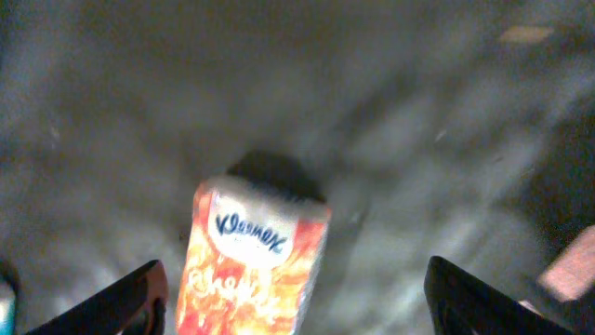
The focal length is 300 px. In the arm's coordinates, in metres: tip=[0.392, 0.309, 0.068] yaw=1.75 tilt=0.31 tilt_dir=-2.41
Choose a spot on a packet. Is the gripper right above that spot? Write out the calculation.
Packet: at (261, 218)
Spot straight below the gripper: (304, 246)
Error right in the picture: about -0.016 m
Error up in the picture: about 0.010 m
Picture right, in the arm's axes = (cos(yaw), sin(yaw)) = (cos(1.75), sin(1.75)) = (-0.178, 0.984)
Picture up, in the arm's axes = (-sin(yaw), cos(yaw)) = (-0.984, -0.178)
Move = error right * picture right + error up * picture up = -0.016 * (-0.178, 0.984) + 0.010 * (-0.984, -0.178) = (-0.007, -0.018) m
New position = tip + move = (0.392, 0.309) + (-0.007, -0.018) = (0.385, 0.291) m
Length of the move = sqrt((-0.007)^2 + (-0.018)^2) = 0.019 m
Lined up (within 0.02 m)? 0.019 < 0.02, so yes
